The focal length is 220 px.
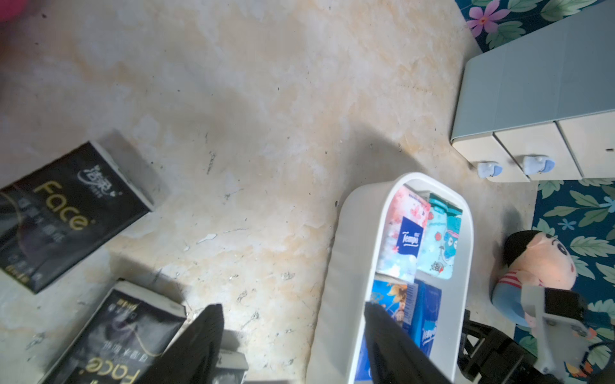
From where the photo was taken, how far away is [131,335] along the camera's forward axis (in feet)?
0.410

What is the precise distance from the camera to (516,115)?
0.897 feet

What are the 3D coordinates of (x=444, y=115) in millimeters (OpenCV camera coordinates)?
(228, -114, 334)

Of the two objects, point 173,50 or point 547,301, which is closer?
point 173,50

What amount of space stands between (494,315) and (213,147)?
616mm

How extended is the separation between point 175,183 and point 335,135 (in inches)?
6.09

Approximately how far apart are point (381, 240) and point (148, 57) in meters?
0.213

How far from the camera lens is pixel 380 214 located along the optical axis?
0.169 m

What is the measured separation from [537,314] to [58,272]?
0.429 meters

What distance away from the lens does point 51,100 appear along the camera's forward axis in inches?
4.88

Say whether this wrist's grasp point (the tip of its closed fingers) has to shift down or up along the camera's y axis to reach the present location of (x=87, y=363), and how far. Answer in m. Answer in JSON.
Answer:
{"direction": "down", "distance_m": 0.037}

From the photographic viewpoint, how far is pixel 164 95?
0.495ft

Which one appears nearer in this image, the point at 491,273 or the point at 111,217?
the point at 111,217

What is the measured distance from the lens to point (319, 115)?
0.711 ft

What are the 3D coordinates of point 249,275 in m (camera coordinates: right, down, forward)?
(-0.041, 0.066, 0.184)

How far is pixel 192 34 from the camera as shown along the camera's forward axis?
159mm

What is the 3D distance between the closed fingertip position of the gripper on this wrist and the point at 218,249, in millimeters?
99

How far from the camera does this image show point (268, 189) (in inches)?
7.51

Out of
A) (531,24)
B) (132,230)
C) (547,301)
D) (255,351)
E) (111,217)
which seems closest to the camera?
(111,217)

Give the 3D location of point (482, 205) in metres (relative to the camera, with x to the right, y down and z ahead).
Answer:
(0.351, 0.023, 0.408)

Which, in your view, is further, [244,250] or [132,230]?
[244,250]

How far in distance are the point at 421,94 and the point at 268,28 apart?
231 millimetres

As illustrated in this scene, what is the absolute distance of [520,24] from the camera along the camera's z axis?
367mm

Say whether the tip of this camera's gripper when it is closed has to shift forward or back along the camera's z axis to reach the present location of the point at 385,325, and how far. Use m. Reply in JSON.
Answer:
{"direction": "back", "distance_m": 0.018}

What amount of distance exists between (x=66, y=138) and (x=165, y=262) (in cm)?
9.2

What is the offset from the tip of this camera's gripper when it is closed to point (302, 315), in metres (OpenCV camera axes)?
(0.004, 0.063, 0.116)

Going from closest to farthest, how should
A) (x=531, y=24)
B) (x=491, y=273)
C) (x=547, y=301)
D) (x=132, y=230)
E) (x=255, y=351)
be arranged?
(x=132, y=230) < (x=255, y=351) < (x=547, y=301) < (x=531, y=24) < (x=491, y=273)
